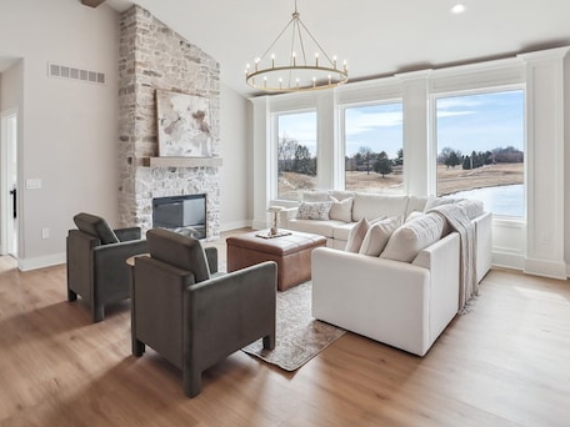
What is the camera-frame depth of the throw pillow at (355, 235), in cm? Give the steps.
Edges: (364, 217), (349, 252)
True size across the line of sight ~ 32.6 cm
Size in the image = sqrt((364 - 349)**2 + (252 - 217)**2) = 38 px
Focal length ~ 370 px
Depth = focal length * true size / size in the image = 370 * 32.6 / 38 = 317.4 cm
